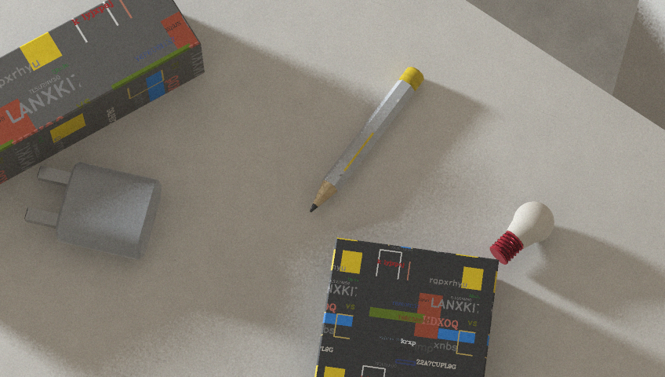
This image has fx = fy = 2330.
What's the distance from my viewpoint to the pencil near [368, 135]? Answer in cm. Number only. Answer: 113.8
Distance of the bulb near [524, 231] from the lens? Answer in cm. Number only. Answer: 111.2
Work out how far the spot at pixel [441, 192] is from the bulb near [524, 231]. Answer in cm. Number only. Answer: 5.0
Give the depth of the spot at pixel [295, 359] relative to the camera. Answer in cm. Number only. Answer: 110.7
